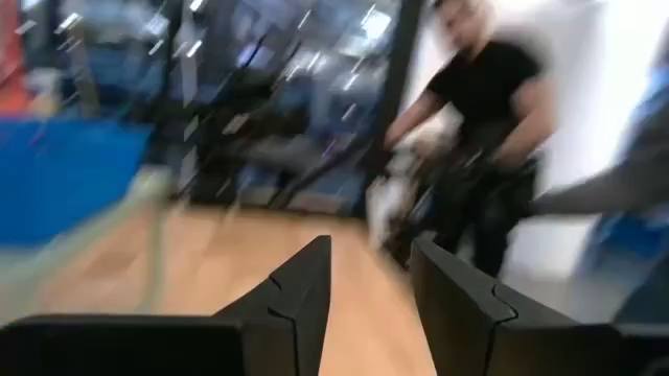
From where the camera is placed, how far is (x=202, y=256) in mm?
548

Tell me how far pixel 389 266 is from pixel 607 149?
1.876 metres

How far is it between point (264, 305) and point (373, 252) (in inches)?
24.24

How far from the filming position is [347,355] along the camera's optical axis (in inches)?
15.06

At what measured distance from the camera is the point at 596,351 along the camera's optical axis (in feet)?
0.128

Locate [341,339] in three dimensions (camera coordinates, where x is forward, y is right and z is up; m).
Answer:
(0.406, 0.004, -0.179)

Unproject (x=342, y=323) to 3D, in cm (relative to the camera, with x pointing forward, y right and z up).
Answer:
(43.8, 0.6, -17.1)

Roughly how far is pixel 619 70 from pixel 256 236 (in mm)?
2088

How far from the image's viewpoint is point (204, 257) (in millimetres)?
545

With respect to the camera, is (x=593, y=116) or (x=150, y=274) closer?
(x=150, y=274)

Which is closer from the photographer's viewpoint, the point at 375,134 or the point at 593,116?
the point at 375,134

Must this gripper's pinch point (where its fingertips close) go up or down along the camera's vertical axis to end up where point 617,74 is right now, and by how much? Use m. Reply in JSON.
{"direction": "up", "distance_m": 0.631}

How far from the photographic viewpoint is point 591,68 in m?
1.766

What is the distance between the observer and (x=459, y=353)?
2.88 inches

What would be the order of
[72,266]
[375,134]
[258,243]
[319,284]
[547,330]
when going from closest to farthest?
1. [547,330]
2. [319,284]
3. [72,266]
4. [258,243]
5. [375,134]

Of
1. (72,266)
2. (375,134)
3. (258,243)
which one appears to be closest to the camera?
(72,266)

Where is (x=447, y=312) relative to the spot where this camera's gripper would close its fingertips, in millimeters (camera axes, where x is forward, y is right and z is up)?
(-32, 15, -9)

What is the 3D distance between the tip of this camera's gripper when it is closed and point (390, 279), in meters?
0.485

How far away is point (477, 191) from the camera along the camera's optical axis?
0.937 meters

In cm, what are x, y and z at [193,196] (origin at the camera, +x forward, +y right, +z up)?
(76.1, -32.4, -1.2)

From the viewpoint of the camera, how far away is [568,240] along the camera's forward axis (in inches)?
80.40

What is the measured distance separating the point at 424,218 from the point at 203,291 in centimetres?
61.8

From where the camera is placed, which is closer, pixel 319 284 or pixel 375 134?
pixel 319 284

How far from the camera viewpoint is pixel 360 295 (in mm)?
509

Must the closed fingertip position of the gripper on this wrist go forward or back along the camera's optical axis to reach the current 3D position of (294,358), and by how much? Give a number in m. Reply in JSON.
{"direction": "back", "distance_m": 0.051}

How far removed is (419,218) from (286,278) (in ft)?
2.843

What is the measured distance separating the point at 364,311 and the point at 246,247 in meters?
0.252
